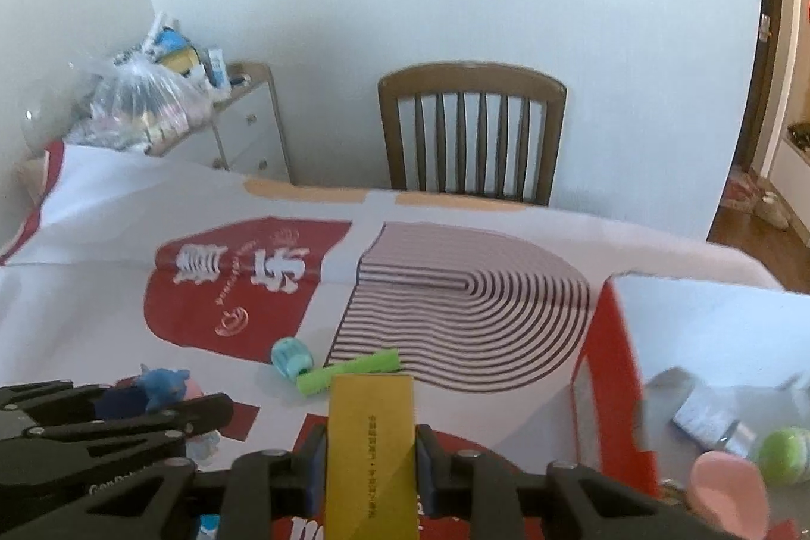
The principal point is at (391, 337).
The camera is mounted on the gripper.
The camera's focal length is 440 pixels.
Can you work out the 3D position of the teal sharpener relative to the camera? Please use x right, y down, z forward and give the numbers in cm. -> (-6.4, 2.4, 34.8)
